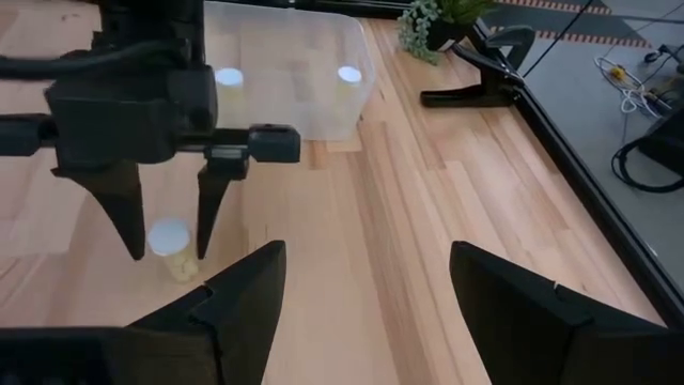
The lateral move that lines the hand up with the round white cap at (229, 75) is 0.12 m to the left.
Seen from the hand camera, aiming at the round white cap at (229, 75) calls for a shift up.
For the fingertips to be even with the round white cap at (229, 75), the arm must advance 0.27 m.
